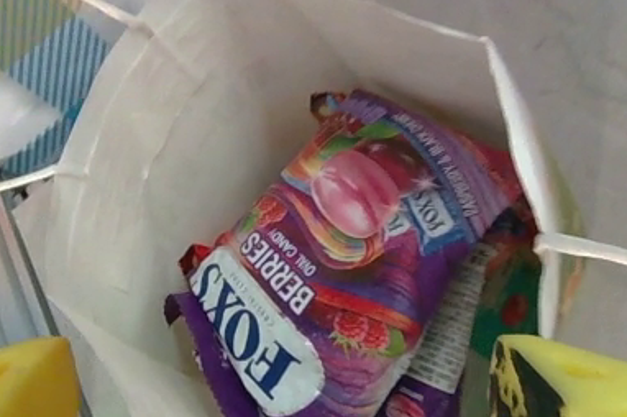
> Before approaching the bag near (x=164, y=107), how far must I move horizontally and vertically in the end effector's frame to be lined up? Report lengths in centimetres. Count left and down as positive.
[5.4, 5.8]
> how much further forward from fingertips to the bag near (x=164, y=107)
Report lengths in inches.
8.6
